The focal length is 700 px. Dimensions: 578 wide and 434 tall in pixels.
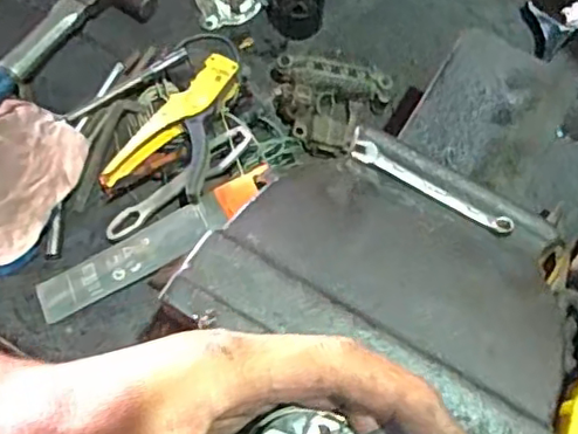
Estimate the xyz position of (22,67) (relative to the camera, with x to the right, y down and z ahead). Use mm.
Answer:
(-253, -142, 660)

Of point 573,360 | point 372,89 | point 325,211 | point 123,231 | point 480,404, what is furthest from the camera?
point 372,89

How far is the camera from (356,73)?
26.50 inches

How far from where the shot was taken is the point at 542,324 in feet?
1.21

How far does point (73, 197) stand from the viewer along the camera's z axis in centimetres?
63.4

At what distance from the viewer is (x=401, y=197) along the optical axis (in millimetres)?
431

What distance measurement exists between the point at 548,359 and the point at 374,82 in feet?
1.26

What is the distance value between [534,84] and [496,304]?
0.24 metres

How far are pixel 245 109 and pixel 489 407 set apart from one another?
16.19 inches

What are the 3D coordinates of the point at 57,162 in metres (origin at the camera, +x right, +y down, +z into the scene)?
(-0.208, -0.050, 0.627)

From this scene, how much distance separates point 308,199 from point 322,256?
3.7 centimetres

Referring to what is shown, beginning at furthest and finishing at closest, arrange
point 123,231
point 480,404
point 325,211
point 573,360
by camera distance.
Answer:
point 123,231 → point 573,360 → point 325,211 → point 480,404

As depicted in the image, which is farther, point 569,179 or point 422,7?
point 422,7

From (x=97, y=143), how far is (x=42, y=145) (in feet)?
0.17

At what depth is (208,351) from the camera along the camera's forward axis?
0.23 m

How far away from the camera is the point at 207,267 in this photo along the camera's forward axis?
0.35 meters

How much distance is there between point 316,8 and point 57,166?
0.30 m

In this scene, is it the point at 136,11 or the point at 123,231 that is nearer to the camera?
the point at 123,231

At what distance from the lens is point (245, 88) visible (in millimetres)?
676

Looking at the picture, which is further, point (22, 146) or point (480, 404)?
point (22, 146)

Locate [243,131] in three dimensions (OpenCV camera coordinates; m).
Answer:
(-0.041, -0.078, 0.634)

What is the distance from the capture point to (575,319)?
54.8 cm

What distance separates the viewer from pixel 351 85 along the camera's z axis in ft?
2.23
